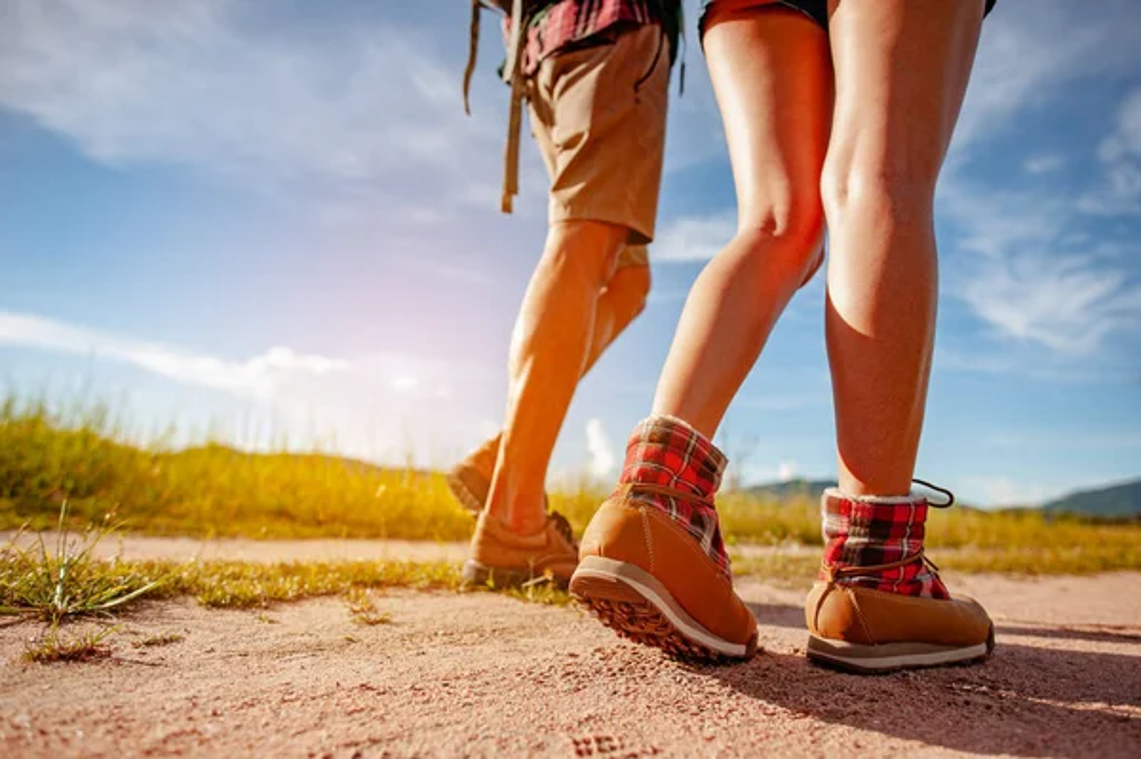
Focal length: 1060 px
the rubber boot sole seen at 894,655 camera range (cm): 103.1
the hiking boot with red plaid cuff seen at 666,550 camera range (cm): 96.3
